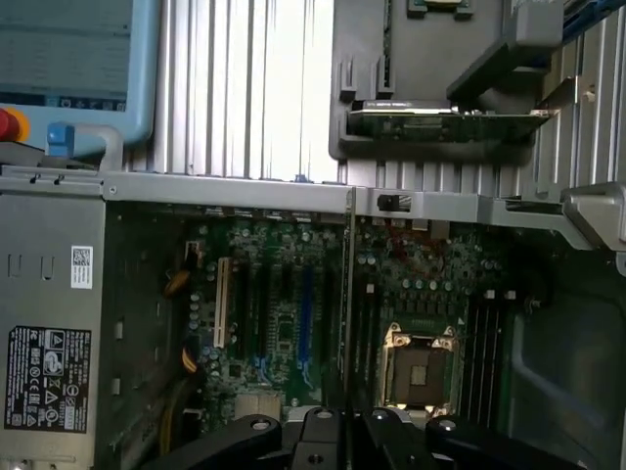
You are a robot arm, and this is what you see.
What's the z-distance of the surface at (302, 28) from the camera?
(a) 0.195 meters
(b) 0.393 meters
b
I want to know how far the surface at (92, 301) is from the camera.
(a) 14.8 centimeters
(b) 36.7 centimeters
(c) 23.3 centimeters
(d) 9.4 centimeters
c
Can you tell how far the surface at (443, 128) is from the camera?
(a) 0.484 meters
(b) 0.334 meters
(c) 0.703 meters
b
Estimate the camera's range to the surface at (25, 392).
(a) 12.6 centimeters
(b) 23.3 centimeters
b
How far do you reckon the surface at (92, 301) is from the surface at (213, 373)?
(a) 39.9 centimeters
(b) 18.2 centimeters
b
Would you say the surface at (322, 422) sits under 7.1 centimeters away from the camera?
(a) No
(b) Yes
a
